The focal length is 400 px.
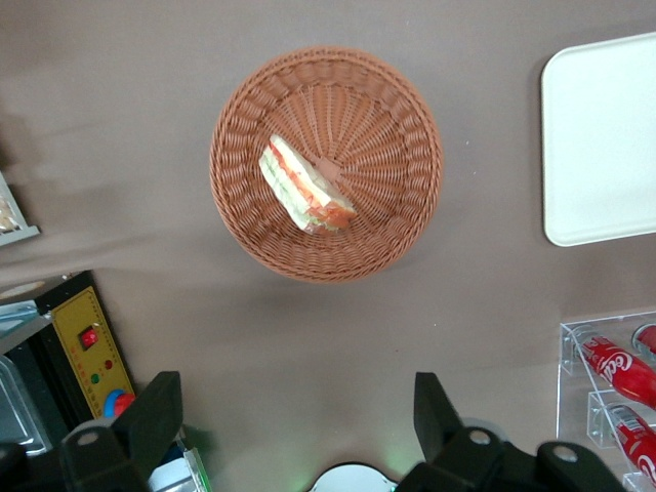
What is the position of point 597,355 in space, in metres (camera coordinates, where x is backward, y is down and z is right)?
(-0.569, 0.150, 0.384)

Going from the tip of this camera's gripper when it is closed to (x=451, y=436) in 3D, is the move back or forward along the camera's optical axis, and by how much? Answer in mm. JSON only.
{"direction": "back", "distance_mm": 52}

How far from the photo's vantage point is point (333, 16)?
0.50 m

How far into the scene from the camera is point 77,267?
592mm

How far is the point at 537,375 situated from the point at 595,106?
41.6 centimetres

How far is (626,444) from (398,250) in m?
0.39

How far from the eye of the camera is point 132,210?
569 millimetres

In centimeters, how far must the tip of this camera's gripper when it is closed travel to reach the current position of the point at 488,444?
8.2

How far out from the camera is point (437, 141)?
19.14 inches

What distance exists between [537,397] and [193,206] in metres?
0.63

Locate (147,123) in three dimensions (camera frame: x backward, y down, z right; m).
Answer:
(-0.535, -0.173, -0.249)

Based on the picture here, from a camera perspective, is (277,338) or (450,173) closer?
(450,173)

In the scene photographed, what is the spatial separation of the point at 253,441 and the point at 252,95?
0.56m

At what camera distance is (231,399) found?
659 millimetres

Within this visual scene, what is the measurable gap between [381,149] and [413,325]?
0.28 metres

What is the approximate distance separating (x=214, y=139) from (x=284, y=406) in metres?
0.44

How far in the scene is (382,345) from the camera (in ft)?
2.07

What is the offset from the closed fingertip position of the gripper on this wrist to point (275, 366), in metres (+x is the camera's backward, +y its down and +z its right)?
(-0.478, 0.133, -0.078)

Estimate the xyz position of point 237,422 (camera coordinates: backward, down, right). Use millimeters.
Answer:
(-672, 291, -159)

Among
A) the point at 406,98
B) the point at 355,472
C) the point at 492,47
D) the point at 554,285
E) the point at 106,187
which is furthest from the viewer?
the point at 355,472

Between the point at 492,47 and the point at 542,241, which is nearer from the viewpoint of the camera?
the point at 492,47

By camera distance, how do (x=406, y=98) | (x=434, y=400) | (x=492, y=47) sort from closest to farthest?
(x=434, y=400), (x=406, y=98), (x=492, y=47)

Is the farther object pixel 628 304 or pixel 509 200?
pixel 628 304

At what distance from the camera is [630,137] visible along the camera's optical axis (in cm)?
54.1

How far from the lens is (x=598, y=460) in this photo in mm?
95

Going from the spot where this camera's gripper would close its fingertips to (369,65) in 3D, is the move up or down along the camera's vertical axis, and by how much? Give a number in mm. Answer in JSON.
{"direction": "up", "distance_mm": 271}

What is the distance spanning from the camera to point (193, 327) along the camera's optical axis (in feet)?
2.04
